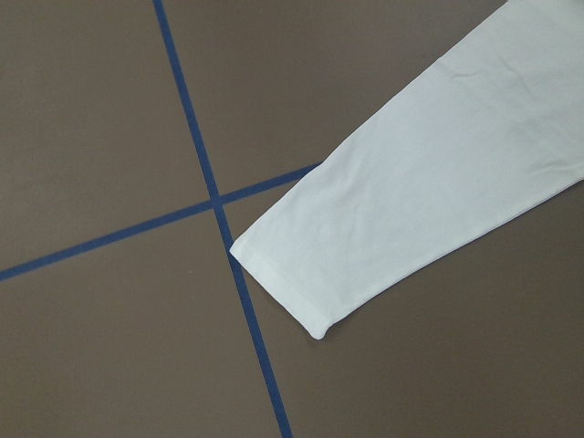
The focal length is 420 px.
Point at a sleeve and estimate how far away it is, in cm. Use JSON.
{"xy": [438, 173], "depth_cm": 43.5}
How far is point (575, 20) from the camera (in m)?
0.453
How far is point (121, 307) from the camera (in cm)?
43.3
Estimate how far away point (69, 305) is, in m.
0.436
